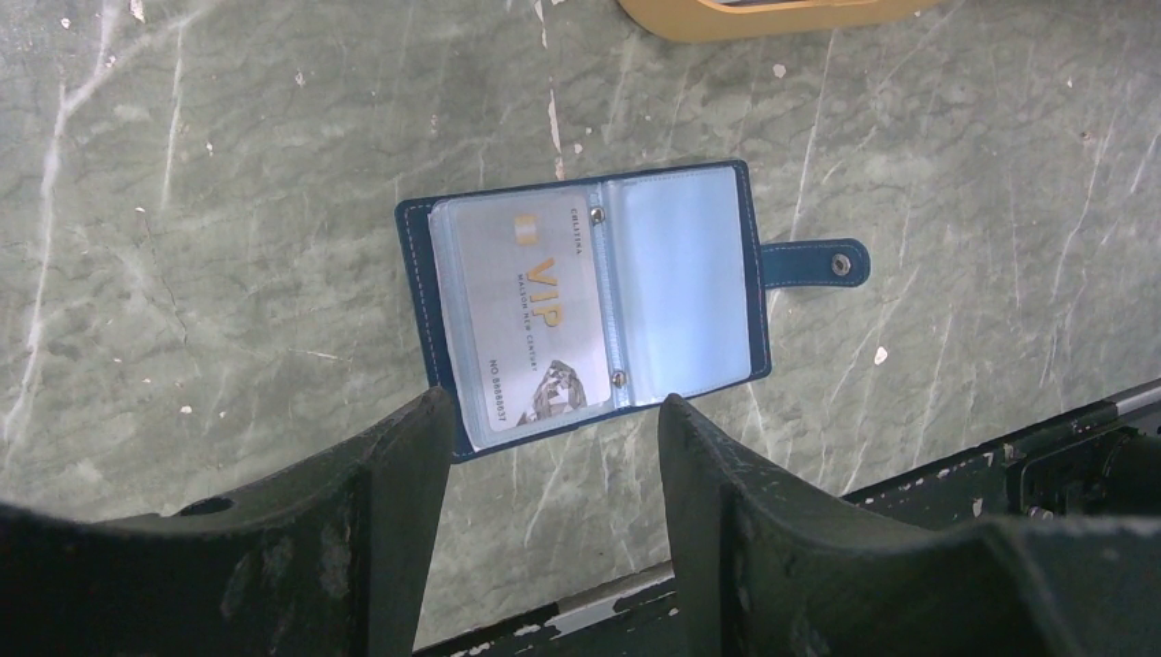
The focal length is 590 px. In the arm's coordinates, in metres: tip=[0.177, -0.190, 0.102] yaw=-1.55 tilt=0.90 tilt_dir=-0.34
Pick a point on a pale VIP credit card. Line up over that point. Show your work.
Pale VIP credit card: at (526, 232)
Where the gripper would land: (475, 363)
Gap right in the image ≈ 0.020 m
Gap up in the image ≈ 0.051 m
Image right, in the arm's axes = (cos(yaw), sin(yaw)) = (cos(-1.55), sin(-1.55)) = (0.021, -1.000)
Image up, in the arm's axes = (-sin(yaw), cos(yaw)) = (1.000, 0.021)
Move = gap right × image right + gap up × image up = 0.020 × (0.021, -1.000) + 0.051 × (1.000, 0.021) = (0.051, -0.019) m
New position = tip + move = (0.177, -0.190) + (0.051, -0.019) = (0.228, -0.209) m
Length of the move = √(0.051² + (-0.019)²) = 0.054 m
Already lined up (within 0.02 m)? 0.054 ≥ 0.02, so no
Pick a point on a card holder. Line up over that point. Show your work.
Card holder: at (594, 279)
Where the gripper would land: (475, 363)
Gap right in the image ≈ 0.049 m
Gap up in the image ≈ 0.033 m
Image right, in the arm's axes = (cos(yaw), sin(yaw)) = (cos(-1.55), sin(-1.55)) = (0.021, -1.000)
Image up, in the arm's axes = (-sin(yaw), cos(yaw)) = (1.000, 0.021)
Move = gap right × image right + gap up × image up = 0.049 × (0.021, -1.000) + 0.033 × (1.000, 0.021) = (0.034, -0.048) m
New position = tip + move = (0.177, -0.190) + (0.034, -0.048) = (0.211, -0.238) m
Length of the move = √(0.034² + (-0.048)²) = 0.059 m
Already lined up (within 0.02 m)? 0.059 ≥ 0.02, so no
